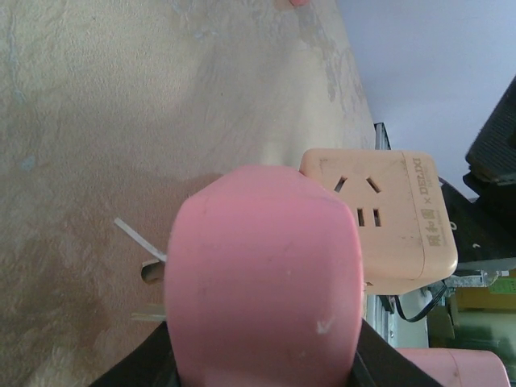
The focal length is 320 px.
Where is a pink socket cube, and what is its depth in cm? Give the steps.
Location: (264, 280)
Opposite edges: (165, 276), (362, 276)
Span in the image = 362 - 165 = 197 px
Actual span: about 3.8 cm
Distance from the camera = focal length * actual span / span in the image = 320 * 3.8 / 197 = 6.2 cm
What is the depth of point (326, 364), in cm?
6.2
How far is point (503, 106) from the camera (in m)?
0.134
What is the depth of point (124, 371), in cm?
5.9
